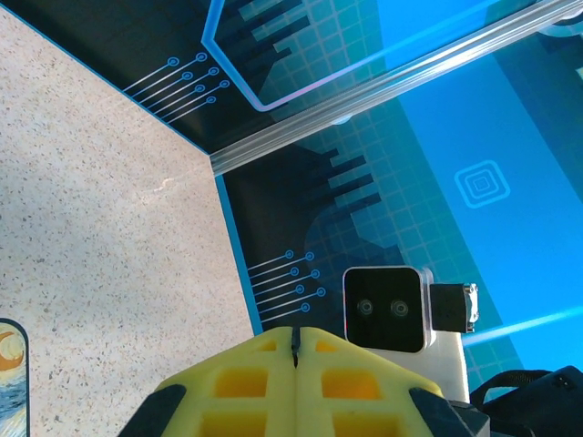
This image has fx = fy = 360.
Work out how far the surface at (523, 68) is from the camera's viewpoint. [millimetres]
653 mm
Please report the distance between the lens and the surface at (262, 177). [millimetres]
787 mm
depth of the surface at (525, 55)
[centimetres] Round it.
66 cm
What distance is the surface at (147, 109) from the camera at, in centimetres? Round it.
61 cm
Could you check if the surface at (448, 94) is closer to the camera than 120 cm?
Yes
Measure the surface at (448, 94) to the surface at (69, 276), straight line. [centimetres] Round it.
70 cm
